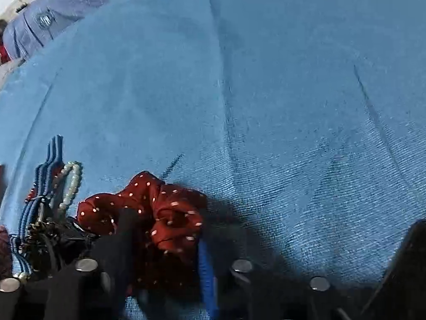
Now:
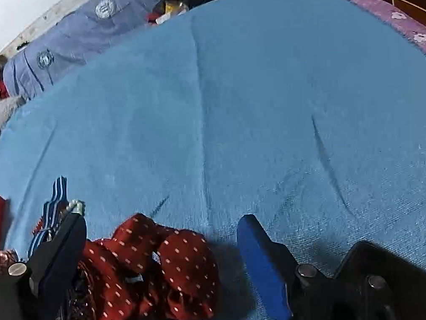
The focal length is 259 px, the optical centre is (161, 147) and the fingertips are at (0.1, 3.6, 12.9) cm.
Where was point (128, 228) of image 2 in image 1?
[129, 191]
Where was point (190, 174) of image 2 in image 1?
[209, 129]
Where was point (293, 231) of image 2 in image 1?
[343, 203]
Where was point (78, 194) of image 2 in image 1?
[75, 156]
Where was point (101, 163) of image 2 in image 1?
[101, 121]
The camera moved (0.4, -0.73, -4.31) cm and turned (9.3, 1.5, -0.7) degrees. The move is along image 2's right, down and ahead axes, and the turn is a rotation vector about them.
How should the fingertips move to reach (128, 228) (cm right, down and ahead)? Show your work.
In image 1: (129, 191)
Lens distortion: too large to triangulate
Depth ≈ 14.9 cm
Right of the camera = (x − centre x) × depth ÷ focal length = (128 − 161) × 14.9 ÷ 259 = -1.9 cm
Down from the camera = (y − centre y) × depth ÷ focal length = (228 − 147) × 14.9 ÷ 259 = 4.7 cm
Offset = (right, down, depth) − fingertips = (-1.9, 4.7, 14.9) − (0.1, 3.6, 12.9) = (-2.0, 1.1, 2.0) cm
Between the fingers? no
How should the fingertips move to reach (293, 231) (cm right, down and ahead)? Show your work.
In image 1: (343, 203)
Lens distortion: too large to triangulate
Depth ≈ 14.5 cm
Right of the camera ≈ 8.6 cm
Down from the camera ≈ 5.4 cm
Offset = (right, down, depth) − fingertips = (8.6, 5.4, 14.5) − (0.1, 3.6, 12.9) = (8.5, 1.8, 1.6) cm
Between the fingers? no
